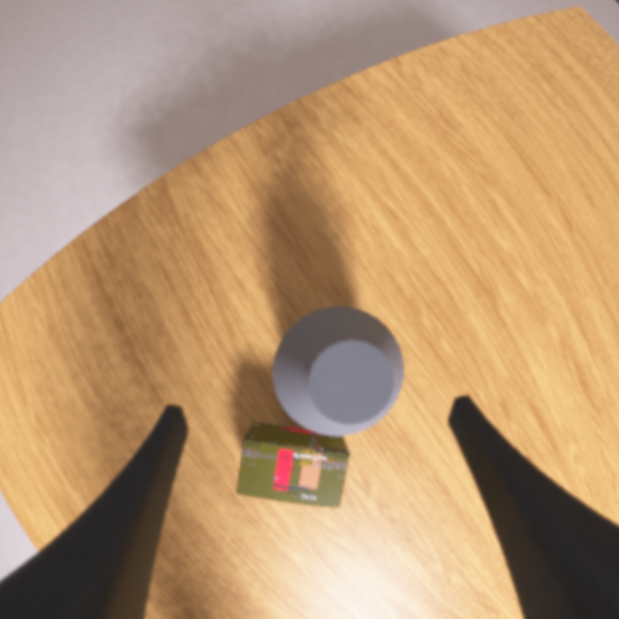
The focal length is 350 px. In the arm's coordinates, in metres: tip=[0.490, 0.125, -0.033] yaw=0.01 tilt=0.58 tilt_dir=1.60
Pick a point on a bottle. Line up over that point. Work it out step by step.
Bottle: pixel (338, 372)
Spot straight below the gripper: (318, 408)
Offset right in the picture ≈ 0.007 m
Offset up in the picture ≈ 0.012 m
Picture right, in the arm's axes = (cos(yaw), sin(yaw)) = (cos(0.01), sin(0.01)) = (1.000, 0.010)
Picture up, in the arm's axes = (-sin(yaw), cos(yaw)) = (-0.010, 1.000)
Move = offset right · picture right + offset up · picture up = 0.007 · (1.000, 0.010) + 0.012 · (-0.010, 1.000) = (0.007, 0.012) m
Target = tip + move = (0.490, 0.125) + (0.007, 0.012) = (0.497, 0.137) m
Length of the move = √(0.007² + 0.012²) = 0.014 m
Lined up to begin with (within 0.02 m)? 0.014 < 0.02, so yes
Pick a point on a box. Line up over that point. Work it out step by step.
Box: pixel (293, 466)
Spot straight below the gripper: (318, 408)
Offset right in the picture ≈ -0.012 m
Offset up in the picture ≈ -0.055 m
Picture right, in the arm's axes = (cos(yaw), sin(yaw)) = (cos(0.01), sin(0.01)) = (1.000, 0.010)
Picture up, in the arm's axes = (-sin(yaw), cos(yaw)) = (-0.010, 1.000)
Move = offset right · picture right + offset up · picture up = -0.012 · (1.000, 0.010) + (-0.055) · (-0.010, 1.000) = (-0.011, -0.055) m
Target = tip + move = (0.490, 0.125) + (-0.011, -0.055) = (0.479, 0.070) m
Length of the move = √((-0.011)² + (-0.055)²) = 0.056 m
Lined up to begin with (within 0.02 m)? 0.056 ≥ 0.02, so no
